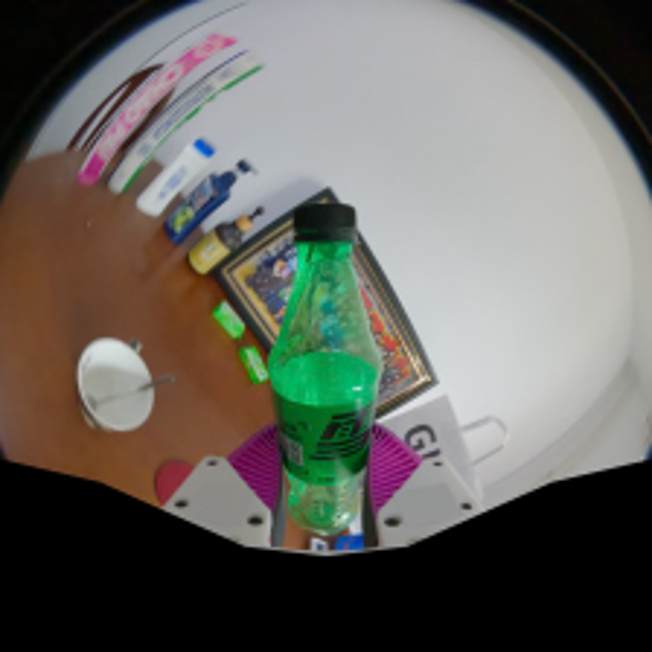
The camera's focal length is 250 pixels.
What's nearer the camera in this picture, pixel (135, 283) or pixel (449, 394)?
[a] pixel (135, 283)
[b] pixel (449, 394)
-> [a]
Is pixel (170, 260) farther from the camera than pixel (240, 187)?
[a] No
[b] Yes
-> [a]
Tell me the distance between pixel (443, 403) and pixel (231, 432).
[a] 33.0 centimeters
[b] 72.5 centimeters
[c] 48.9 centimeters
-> [c]
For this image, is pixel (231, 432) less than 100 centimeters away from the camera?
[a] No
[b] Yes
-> [b]
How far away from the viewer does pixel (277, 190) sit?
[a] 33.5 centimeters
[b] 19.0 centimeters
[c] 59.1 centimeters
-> [c]
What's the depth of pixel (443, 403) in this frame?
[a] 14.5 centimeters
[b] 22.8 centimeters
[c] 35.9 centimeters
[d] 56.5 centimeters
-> [d]
